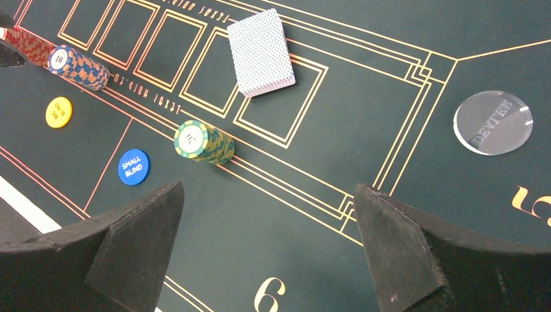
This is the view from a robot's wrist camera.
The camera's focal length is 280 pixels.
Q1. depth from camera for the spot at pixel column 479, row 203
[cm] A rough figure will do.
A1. 27 centimeters or so.

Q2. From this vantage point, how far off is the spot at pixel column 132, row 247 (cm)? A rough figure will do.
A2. About 10 centimeters from the camera.

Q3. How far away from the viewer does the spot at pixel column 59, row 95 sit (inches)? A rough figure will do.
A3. Maybe 17 inches.

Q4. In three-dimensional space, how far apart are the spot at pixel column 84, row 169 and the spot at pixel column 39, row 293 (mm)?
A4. I'd say 412 millimeters.

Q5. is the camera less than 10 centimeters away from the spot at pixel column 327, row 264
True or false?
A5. false

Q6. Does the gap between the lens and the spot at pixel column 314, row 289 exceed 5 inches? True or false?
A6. true

